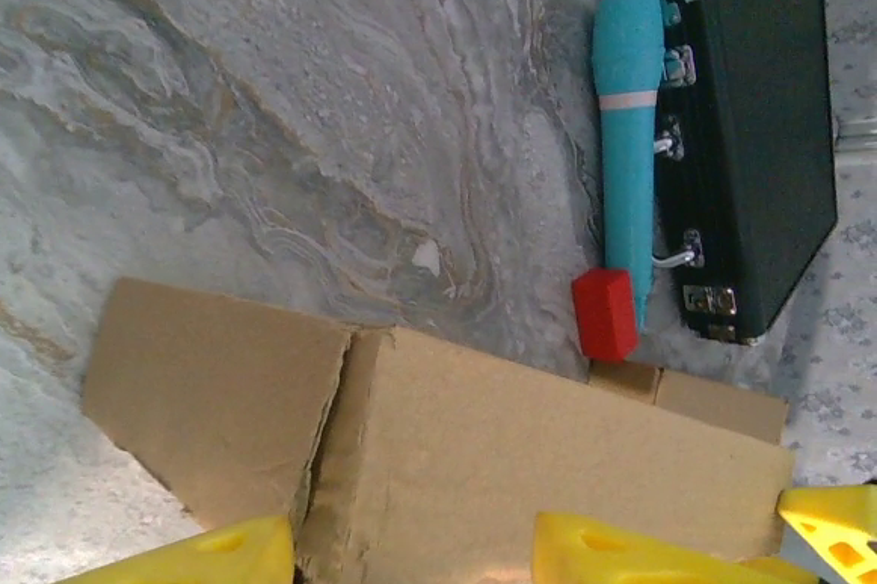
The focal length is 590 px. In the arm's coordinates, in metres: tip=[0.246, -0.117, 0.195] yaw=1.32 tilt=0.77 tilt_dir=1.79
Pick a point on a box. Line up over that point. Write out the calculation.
Box: pixel (412, 450)
Going straight down, the gripper lands at: (326, 496)
Gap right in the picture ≈ 0.017 m
Gap up in the picture ≈ 0.007 m
Picture right, in the arm's axes = (cos(yaw), sin(yaw)) = (cos(1.32), sin(1.32)) = (0.248, 0.969)
Picture up, in the arm's axes = (-sin(yaw), cos(yaw)) = (-0.969, 0.248)
Move = gap right × picture right + gap up × picture up = 0.017 × (0.248, 0.969) + 0.007 × (-0.969, 0.248) = (-0.003, 0.018) m
Target = tip + move = (0.246, -0.117) + (-0.003, 0.018) = (0.243, -0.099) m
Length of the move = √((-0.003)² + 0.018²) = 0.018 m
Lined up before the move (within 0.02 m)? 0.018 < 0.02, so yes
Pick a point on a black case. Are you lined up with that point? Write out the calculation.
Black case: pixel (744, 177)
Going straight down, the gripper lands at: (326, 496)
Gap right in the picture ≈ 0.417 m
Gap up in the picture ≈ 0.096 m
Picture right, in the arm's axes = (cos(yaw), sin(yaw)) = (cos(1.32), sin(1.32)) = (0.248, 0.969)
Picture up, in the arm's axes = (-sin(yaw), cos(yaw)) = (-0.969, 0.248)
Move = gap right × picture right + gap up × picture up = 0.417 × (0.248, 0.969) + 0.096 × (-0.969, 0.248) = (0.010, 0.428) m
Target = tip + move = (0.246, -0.117) + (0.010, 0.428) = (0.256, 0.311) m
Length of the move = √(0.010² + 0.428²) = 0.428 m
Lined up (within 0.02 m)? 0.428 ≥ 0.02, so no
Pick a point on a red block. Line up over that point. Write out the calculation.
Red block: pixel (603, 290)
Going straight down, the gripper lands at: (326, 496)
Gap right in the picture ≈ 0.307 m
Gap up in the picture ≈ 0.016 m
Picture right, in the arm's axes = (cos(yaw), sin(yaw)) = (cos(1.32), sin(1.32)) = (0.248, 0.969)
Picture up, in the arm's axes = (-sin(yaw), cos(yaw)) = (-0.969, 0.248)
Move = gap right × picture right + gap up × picture up = 0.307 × (0.248, 0.969) + 0.016 × (-0.969, 0.248) = (0.061, 0.301) m
Target = tip + move = (0.246, -0.117) + (0.061, 0.301) = (0.307, 0.184) m
Length of the move = √(0.061² + 0.301²) = 0.307 m
Lined up before the move (within 0.02 m)? 0.307 ≥ 0.02, so no
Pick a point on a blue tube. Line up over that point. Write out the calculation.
Blue tube: pixel (627, 41)
Going straight down, the gripper lands at: (326, 496)
Gap right in the picture ≈ 0.302 m
Gap up in the picture ≈ 0.173 m
Picture right, in the arm's axes = (cos(yaw), sin(yaw)) = (cos(1.32), sin(1.32)) = (0.248, 0.969)
Picture up, in the arm's axes = (-sin(yaw), cos(yaw)) = (-0.969, 0.248)
Move = gap right × picture right + gap up × picture up = 0.302 × (0.248, 0.969) + 0.173 × (-0.969, 0.248) = (-0.093, 0.336) m
Target = tip + move = (0.246, -0.117) + (-0.093, 0.336) = (0.153, 0.219) m
Length of the move = √((-0.093)² + 0.336²) = 0.349 m
Lined up before the move (within 0.02 m)? 0.349 ≥ 0.02, so no
